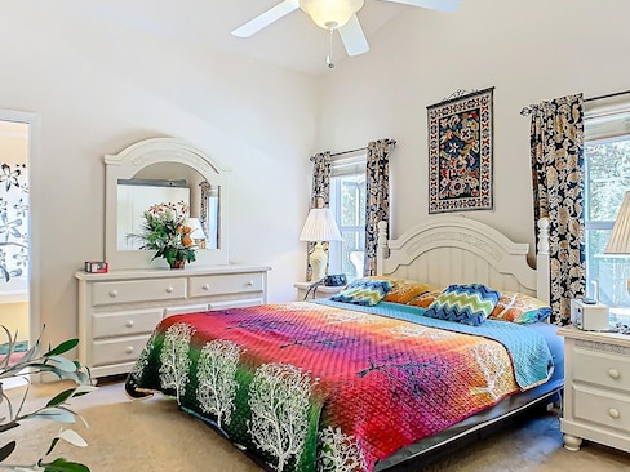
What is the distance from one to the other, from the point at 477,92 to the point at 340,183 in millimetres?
1964

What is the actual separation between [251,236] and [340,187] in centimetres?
117

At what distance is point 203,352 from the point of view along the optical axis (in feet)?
9.11

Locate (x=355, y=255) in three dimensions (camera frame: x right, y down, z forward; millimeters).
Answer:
(456, 222, 5268)

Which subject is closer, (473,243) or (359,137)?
(473,243)

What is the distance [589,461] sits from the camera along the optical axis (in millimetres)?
2558

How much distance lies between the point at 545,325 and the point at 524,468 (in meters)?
1.06

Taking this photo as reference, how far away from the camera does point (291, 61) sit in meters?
5.25

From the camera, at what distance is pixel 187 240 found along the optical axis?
177 inches

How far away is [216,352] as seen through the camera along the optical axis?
2.68 metres

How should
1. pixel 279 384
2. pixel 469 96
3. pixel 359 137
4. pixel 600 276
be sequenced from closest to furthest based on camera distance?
pixel 279 384 → pixel 600 276 → pixel 469 96 → pixel 359 137

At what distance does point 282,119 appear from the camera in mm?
5376

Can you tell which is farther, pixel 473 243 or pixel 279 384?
pixel 473 243

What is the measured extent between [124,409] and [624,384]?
10.3ft

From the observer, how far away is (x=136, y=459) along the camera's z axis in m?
2.60

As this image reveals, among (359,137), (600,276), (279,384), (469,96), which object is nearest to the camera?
(279,384)

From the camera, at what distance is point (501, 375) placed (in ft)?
8.46

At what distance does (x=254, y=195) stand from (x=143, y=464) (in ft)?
10.3

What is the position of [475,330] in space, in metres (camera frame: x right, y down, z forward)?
(0.99, 0.58, 2.90)

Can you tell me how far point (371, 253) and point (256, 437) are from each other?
8.78 ft

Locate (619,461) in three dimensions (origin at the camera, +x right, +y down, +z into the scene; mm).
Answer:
(1654, 1224, 2558)

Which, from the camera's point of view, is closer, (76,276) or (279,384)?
(279,384)

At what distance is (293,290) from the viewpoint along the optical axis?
5.51 metres
